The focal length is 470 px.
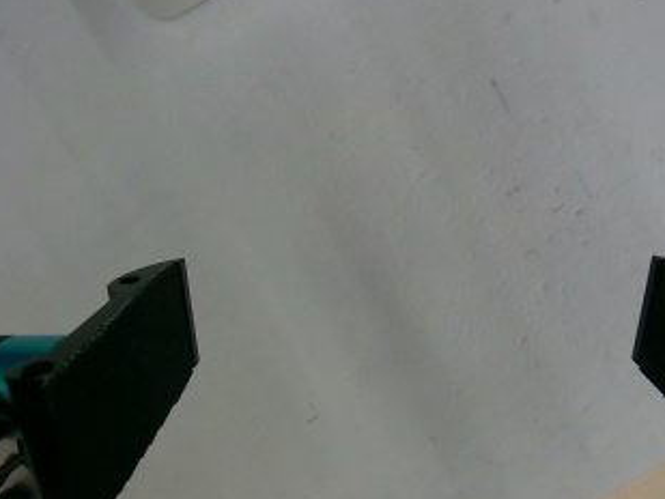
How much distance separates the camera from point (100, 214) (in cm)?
19.5

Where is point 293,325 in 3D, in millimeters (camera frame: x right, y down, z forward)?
(-16, 32, 196)

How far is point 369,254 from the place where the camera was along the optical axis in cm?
19.3

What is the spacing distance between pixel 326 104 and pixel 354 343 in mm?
98

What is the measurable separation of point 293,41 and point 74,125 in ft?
0.31

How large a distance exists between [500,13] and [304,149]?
0.316 ft

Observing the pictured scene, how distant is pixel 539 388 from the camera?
0.639 ft

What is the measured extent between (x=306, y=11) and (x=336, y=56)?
2.1 cm

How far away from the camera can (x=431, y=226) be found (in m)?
0.19

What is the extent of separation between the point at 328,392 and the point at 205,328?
0.06 m

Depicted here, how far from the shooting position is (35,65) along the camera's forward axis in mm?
191

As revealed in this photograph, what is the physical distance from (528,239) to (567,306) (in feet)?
0.11

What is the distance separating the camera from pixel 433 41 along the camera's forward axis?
18.5cm

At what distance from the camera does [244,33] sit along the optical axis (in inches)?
7.37

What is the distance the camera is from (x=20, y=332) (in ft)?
0.66

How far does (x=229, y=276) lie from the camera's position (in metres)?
0.20

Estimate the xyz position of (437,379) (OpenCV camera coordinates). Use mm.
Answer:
(45, 55, 196)

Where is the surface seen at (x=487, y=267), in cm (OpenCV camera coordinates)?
(6.5, 0.8, 19.2)
